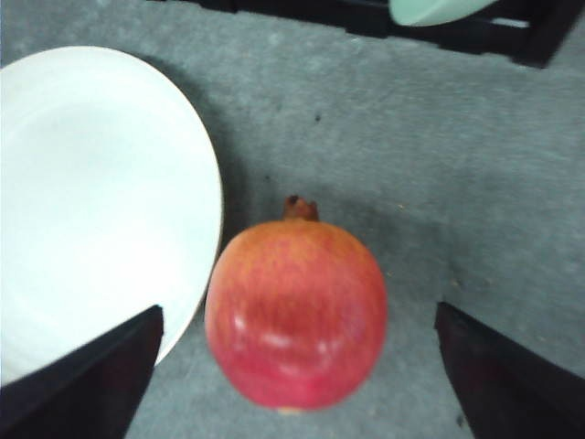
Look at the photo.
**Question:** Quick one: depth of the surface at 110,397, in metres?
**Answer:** 0.094 m

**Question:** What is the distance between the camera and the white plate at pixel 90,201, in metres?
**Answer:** 0.248 m

